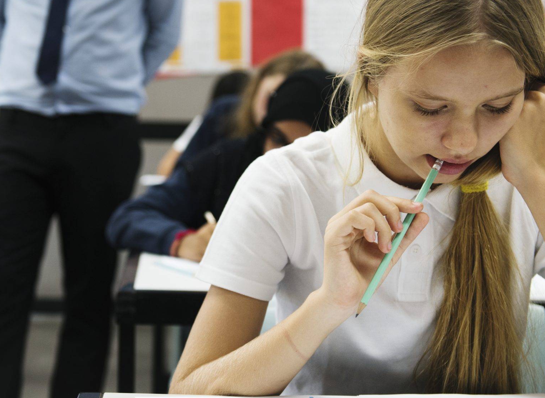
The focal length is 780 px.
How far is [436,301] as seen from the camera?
40.4 inches

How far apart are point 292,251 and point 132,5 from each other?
4.66 ft

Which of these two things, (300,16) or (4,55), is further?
(300,16)

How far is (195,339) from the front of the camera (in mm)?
938

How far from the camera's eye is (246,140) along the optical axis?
6.04 feet

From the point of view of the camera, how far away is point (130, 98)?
7.15ft

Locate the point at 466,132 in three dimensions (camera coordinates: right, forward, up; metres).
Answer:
(0.21, 0.87, 0.07)

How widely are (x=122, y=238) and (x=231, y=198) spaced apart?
0.76 m

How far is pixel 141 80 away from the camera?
227cm

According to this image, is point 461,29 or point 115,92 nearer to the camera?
point 461,29

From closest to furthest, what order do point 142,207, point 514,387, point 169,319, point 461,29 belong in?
point 461,29 < point 514,387 < point 169,319 < point 142,207

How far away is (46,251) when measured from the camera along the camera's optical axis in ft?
12.8

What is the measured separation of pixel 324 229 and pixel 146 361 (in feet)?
8.12

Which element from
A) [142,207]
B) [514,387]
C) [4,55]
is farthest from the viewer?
[4,55]

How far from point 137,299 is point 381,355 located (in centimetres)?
45

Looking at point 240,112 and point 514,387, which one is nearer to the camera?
point 514,387

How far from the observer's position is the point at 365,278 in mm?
874

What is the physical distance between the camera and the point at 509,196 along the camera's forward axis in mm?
1065

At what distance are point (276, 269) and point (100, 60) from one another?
4.40ft

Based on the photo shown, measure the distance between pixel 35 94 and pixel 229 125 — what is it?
619 millimetres

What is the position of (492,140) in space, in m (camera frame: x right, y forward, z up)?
(0.25, 0.90, 0.07)

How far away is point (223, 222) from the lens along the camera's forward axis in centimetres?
97

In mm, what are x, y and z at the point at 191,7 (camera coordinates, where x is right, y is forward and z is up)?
(-392, 3723, 930)
